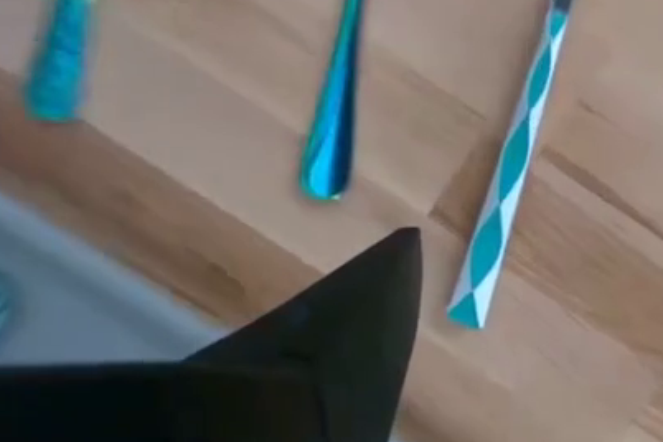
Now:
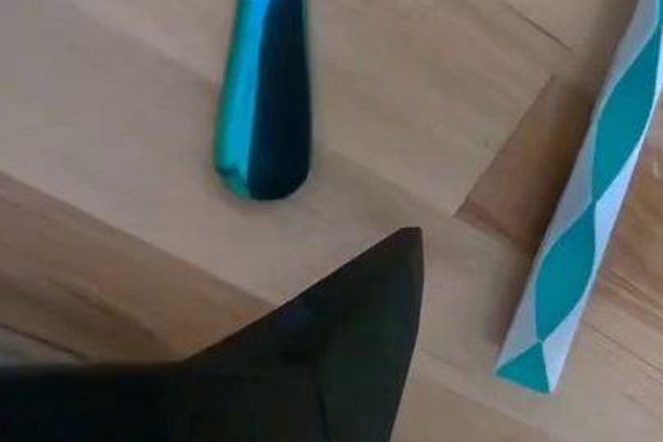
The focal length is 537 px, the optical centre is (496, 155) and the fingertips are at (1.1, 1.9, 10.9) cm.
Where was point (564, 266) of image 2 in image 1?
[485, 245]
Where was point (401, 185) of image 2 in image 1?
[397, 195]
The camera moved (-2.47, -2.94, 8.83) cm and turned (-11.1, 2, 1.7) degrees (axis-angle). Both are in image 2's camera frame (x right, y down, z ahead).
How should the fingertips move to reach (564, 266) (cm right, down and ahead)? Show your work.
In image 1: (485, 245)
Lens distortion: small
Without the rotation = (485, 245) rotated by (11.1, -2, -1.7) degrees = (468, 141)
Parallax in y = 141 - 266 = -125 px
Pixels from centre = 141 - 155 = -14 px
Depth = (focal length * move down - pixels from centre * move ahead) / parallax = (537 * (-2.94) - (-14) * 8.83) / (-125) = (-1578.78 - (-123.62)) / (-125) = -1455.16 / (-125) = 11.6 cm
Right of the camera = (x - centre x) * depth / focal length = (564 - 496) * 11.6 / 537 = 1.5 cm
Down from the camera = (y - centre y) * depth / focal length = (266 - 155) * 11.6 / 537 = 2.4 cm
From the fingertips = (right, down, depth) - fingertips = (1.5, 2.4, 11.6) - (1.1, 1.9, 10.9) = (0.4, 0.5, 0.7) cm
Between the fingers? maybe
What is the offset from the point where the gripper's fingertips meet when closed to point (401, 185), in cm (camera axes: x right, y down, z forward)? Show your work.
In image 1: (397, 195)
Lens distortion: small
Without the rotation = (397, 195) rotated by (11.1, -2, -1.7) degrees = (377, 94)
Parallax in y = 94 - 185 = -91 px
Pixels from centre = 94 - 155 = -61 px
Depth = (focal length * move down - pixels from centre * move ahead) / parallax = (537 * (-2.94) - (-61) * 8.83) / (-91) = (-1578.78 - (-538.63)) / (-91) = -1040.15 / (-91) = 11.4 cm
Right of the camera = (x - centre x) * depth / focal length = (401 - 496) * 11.4 / 537 = -2.0 cm
Down from the camera = (y - centre y) * depth / focal length = (185 - 155) * 11.4 / 537 = 0.6 cm
From the fingertips = (right, down, depth) - fingertips = (-2.0, 0.6, 11.4) - (1.1, 1.9, 10.9) = (-3.1, -1.3, 0.5) cm
Between the fingers? maybe
